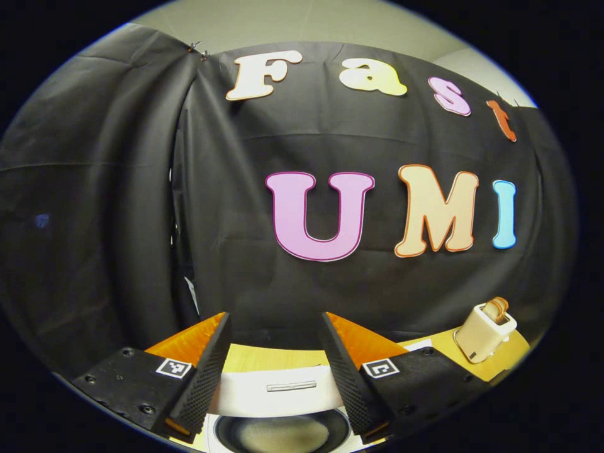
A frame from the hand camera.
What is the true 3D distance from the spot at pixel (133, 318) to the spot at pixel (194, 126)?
64.7 cm.
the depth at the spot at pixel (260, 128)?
52.4 cm.
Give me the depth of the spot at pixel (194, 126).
46.2 cm.
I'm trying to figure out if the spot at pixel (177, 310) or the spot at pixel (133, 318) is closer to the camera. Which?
The spot at pixel (133, 318).
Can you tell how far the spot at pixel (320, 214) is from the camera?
54.6 cm.
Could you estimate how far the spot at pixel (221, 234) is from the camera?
52.2 cm.
